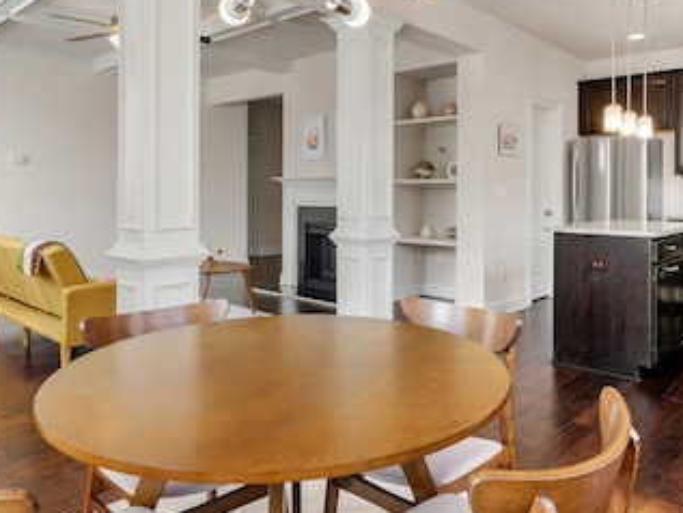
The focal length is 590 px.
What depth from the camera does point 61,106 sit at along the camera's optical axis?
7.03m

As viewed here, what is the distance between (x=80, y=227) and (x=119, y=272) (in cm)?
467

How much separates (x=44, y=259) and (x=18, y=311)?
2.61 feet

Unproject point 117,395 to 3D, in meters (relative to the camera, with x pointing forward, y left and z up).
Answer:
(1.36, 0.47, -0.29)

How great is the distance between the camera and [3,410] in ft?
10.8

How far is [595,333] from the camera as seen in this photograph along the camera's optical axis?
378 centimetres

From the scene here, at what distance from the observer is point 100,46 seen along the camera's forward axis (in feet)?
21.5

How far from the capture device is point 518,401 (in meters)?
3.26

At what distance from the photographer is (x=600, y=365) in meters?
3.78

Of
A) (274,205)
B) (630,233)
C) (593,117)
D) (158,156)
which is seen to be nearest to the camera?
(158,156)

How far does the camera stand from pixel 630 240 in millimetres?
3592

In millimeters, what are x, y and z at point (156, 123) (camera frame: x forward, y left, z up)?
(2928, 897, 659)

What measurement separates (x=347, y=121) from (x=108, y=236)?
181 inches

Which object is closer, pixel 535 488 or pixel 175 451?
pixel 535 488

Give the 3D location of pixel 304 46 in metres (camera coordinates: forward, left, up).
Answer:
(6.15, 0.38, 2.24)

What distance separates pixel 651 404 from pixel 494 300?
226 centimetres

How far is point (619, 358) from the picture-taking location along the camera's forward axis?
370 cm

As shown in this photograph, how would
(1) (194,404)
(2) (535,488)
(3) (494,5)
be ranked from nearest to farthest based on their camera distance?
(2) (535,488) < (1) (194,404) < (3) (494,5)

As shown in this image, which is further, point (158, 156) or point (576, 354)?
point (576, 354)

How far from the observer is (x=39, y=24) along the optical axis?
215 inches

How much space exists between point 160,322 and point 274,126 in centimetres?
809

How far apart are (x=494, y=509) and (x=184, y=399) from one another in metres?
0.71

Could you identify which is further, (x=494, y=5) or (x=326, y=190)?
(x=326, y=190)
